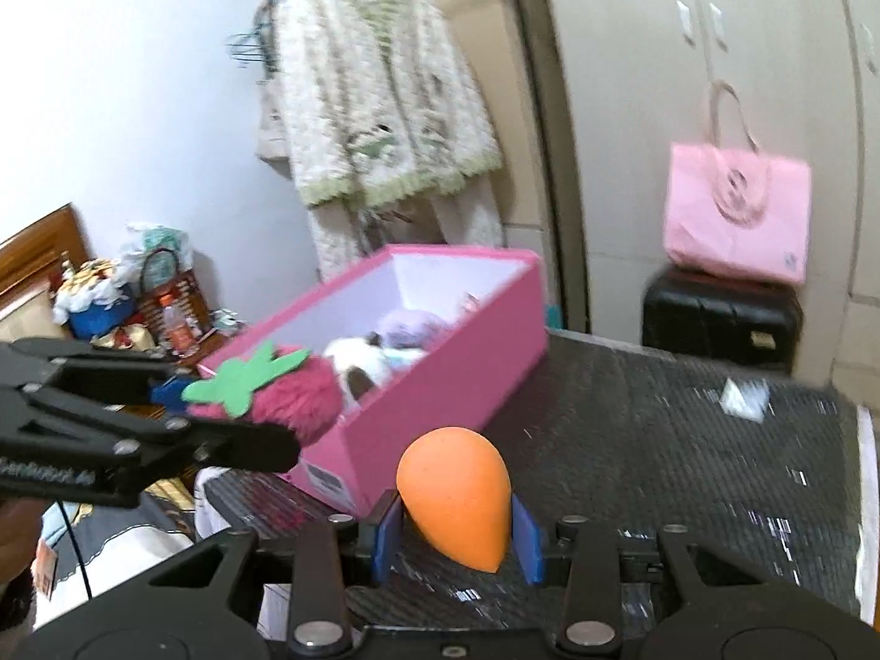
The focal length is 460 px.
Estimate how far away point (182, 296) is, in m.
1.126
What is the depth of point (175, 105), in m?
1.041
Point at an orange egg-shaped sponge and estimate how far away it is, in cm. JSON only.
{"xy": [457, 500], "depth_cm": 13.5}
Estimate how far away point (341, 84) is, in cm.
84.3
